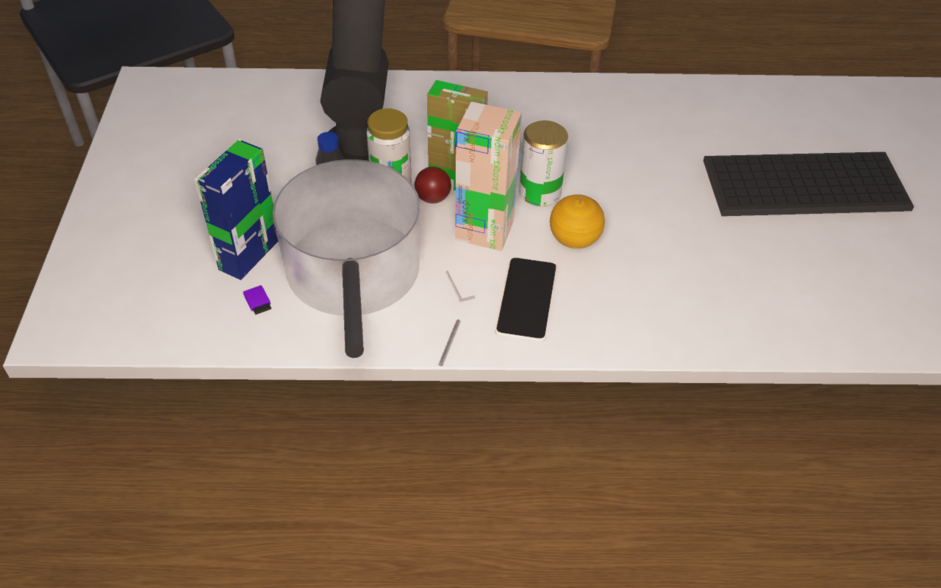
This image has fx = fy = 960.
- Straight-line distance, the phone seen at (526, 300) to the pot seen at (346, 228) (m)? Just the number.
= 0.30
- distance camera the pot seen at (346, 228)
Use m. Just the number.
= 1.43
- At what distance from the camera does the keyboard seen at (806, 184) appear (m)? Just the number.
= 1.50
- Report the depth value at point (584, 134). Use m. Just the number.
= 1.60
- Which is closer: point (540, 288), point (714, 536)?
= point (540, 288)
- I'd like to know the distance between point (589, 9) and point (584, 134). Use m. Just the number.
= 1.07
- What's the range from the camera to the phone seen at (526, 300) (m)? Just the number.
= 1.34
